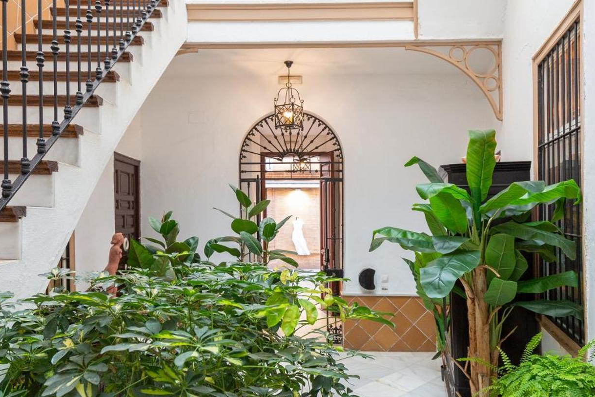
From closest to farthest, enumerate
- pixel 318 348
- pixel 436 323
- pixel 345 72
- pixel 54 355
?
pixel 54 355
pixel 318 348
pixel 436 323
pixel 345 72

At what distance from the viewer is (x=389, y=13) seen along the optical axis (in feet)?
14.3

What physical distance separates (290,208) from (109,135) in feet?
26.0

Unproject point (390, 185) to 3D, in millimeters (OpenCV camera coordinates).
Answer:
(1032, -136, 5387)

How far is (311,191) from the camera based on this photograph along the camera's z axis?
1033 cm

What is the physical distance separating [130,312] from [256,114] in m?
4.40

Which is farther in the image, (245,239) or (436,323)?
(436,323)

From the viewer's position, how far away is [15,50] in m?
3.17

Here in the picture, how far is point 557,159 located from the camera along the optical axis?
2.83 metres

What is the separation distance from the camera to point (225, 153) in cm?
546

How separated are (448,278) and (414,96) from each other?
382 centimetres

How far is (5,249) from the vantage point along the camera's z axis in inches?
66.7

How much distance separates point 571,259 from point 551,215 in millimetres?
368

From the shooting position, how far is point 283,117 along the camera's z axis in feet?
16.4

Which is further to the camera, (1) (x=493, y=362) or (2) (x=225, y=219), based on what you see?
(2) (x=225, y=219)

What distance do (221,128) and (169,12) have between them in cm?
190

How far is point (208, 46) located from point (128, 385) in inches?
146

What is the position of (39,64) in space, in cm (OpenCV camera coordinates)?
(-113, -58, 204)

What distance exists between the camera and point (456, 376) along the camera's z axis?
2.94 meters

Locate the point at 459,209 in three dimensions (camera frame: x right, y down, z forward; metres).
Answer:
(0.74, 0.06, 2.21)

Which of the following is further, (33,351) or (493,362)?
(493,362)

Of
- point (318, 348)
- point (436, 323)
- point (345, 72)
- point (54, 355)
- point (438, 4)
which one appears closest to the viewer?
point (54, 355)

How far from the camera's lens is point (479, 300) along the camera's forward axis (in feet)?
8.10
